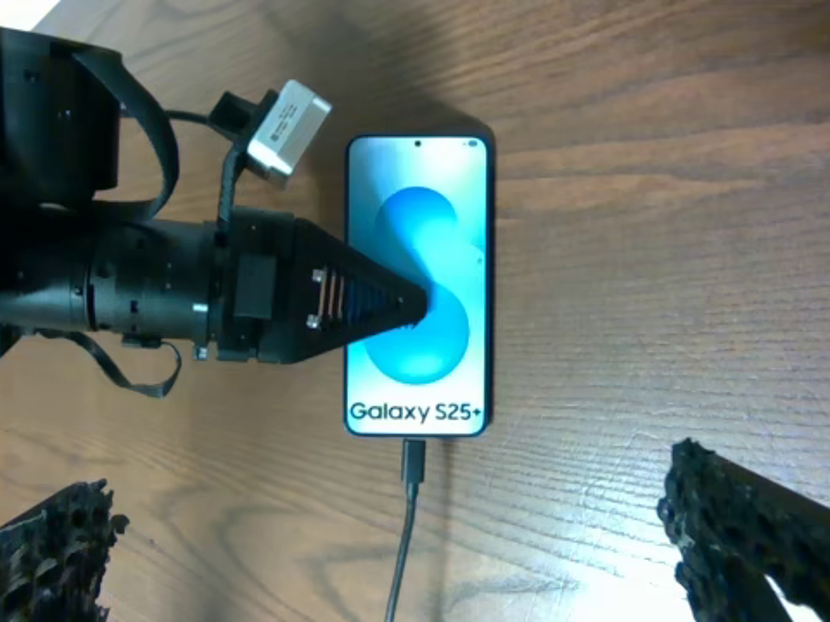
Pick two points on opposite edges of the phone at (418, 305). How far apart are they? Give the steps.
Real span ≈ 15.8 cm
Edge pixels: (418, 436), (420, 137)
Span in pixels = √((420 − 418)² + (436 − 137)²) = 299 px
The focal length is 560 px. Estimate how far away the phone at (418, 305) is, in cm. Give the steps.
Distance = focal length × real span ÷ span in pixels = 560 × 15.8 ÷ 299 = 29.6 cm
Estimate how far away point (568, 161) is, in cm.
26.7
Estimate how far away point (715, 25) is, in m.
0.227
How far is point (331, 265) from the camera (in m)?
0.253
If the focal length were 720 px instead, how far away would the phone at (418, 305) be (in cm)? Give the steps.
Distance = focal length × real span ÷ span in pixels = 720 × 15.8 ÷ 299 = 38.0 cm
